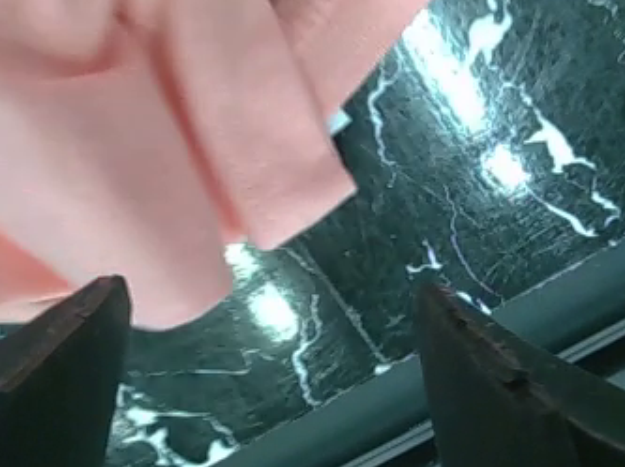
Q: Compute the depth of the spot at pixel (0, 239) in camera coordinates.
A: About 19.1 centimeters.
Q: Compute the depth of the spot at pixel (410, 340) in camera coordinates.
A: About 24.0 centimeters.
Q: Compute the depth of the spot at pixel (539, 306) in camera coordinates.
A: About 23.7 centimeters.
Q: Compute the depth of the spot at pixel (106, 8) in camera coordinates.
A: About 16.2 centimeters.
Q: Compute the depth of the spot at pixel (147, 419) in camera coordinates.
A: About 24.8 centimeters.
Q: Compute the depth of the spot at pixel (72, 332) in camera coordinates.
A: About 11.4 centimeters.
